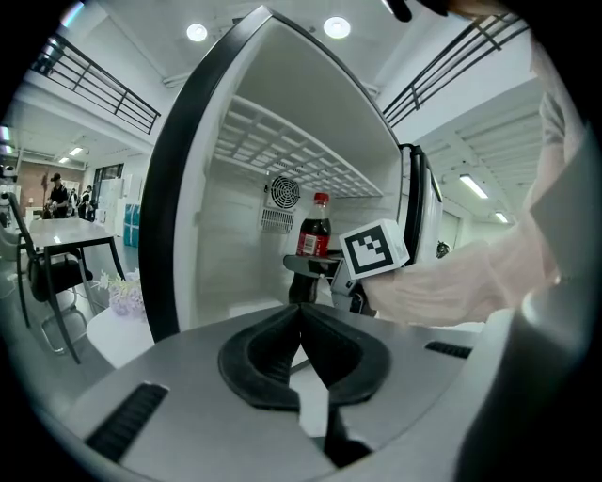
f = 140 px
If you measured straight from the spot at 222,297 to the spot at 250,321 with a ruler, what would you get, in meters? Roughly is fine. Just the number. Answer: 0.25
Checking: how far is the spot at 222,297 from my camera right now, in meters? Roughly is fine. Just the number. Answer: 0.27
Looking at this photo, what's the depth of the spot at 232,186, in meters? Roughly is fine. Just the number. Answer: 0.27
What's the camera's distance to the spot at 258,129, in meters? Roughly is fine. Just the number. Answer: 0.15
how much further back is the spot at 384,166 compared to the spot at 250,321
Use meters. Roughly is fine. Just the number. Answer: 0.24
What's the camera depth reading for the spot at 324,104, in meters? Roughly is fine. Just the number. Answer: 0.19
Tell me the distance from the camera to the spot at 289,258. Use meters. Roughly is fine. Just the number. Answer: 0.25
